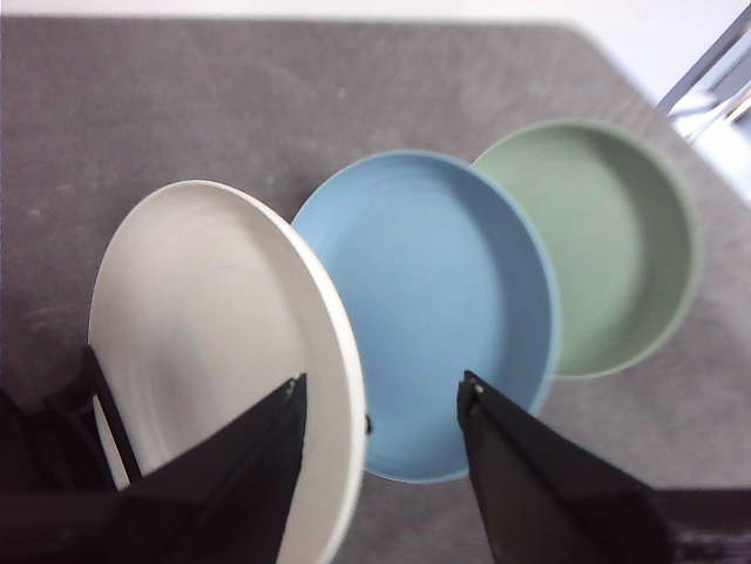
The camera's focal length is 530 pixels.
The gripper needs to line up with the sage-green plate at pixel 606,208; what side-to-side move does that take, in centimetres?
17.3 cm to the right

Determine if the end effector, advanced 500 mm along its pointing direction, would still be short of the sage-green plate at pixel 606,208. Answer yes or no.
no

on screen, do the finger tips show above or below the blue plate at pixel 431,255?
below

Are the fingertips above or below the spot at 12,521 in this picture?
above

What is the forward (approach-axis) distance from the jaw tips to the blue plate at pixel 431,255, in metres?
0.214 m

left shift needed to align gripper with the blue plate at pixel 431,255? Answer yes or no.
no

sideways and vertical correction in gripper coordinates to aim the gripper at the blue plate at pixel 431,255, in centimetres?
3.0 cm to the right, 3.3 cm down

